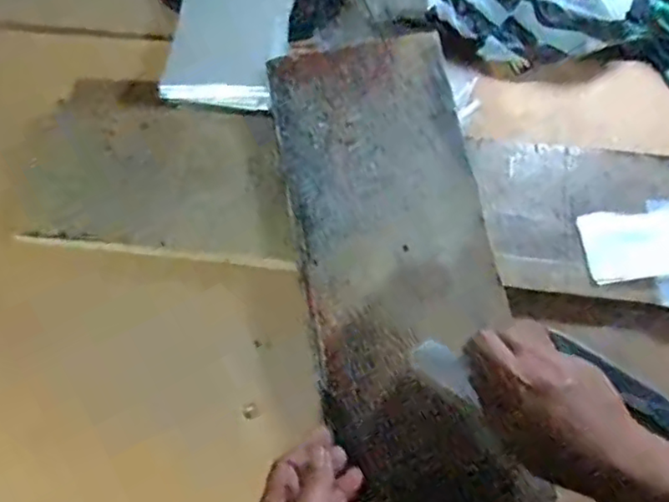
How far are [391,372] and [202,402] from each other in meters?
0.23

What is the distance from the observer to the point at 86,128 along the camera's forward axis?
0.66 metres

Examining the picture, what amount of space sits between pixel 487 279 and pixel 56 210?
431mm

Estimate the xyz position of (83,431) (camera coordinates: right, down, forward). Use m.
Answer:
(-0.249, 0.178, 0.620)

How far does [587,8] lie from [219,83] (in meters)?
0.39

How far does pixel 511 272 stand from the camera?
1.973 feet

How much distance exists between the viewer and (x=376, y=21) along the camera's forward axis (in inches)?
28.08

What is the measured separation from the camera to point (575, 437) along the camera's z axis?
17.10 inches

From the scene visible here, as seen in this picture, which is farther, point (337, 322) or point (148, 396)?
point (148, 396)

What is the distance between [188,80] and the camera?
0.66 meters

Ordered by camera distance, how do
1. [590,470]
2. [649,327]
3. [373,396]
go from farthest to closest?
1. [649,327]
2. [373,396]
3. [590,470]

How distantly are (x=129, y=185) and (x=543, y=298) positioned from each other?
427 millimetres

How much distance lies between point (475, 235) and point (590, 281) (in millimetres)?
119

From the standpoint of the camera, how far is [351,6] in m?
0.73

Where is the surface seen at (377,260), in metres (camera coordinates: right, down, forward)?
(0.039, 0.008, 0.582)

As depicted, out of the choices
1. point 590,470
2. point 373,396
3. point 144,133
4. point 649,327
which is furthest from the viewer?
point 144,133

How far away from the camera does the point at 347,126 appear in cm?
62.1

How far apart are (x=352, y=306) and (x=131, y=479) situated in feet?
0.93

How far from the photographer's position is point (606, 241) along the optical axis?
62.3cm

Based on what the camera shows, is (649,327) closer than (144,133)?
Yes

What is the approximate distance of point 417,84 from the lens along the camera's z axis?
62.8 centimetres

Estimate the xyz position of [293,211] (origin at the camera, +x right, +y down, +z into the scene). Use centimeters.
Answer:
(-3.9, -3.7, 59.8)

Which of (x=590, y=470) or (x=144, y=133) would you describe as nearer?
(x=590, y=470)
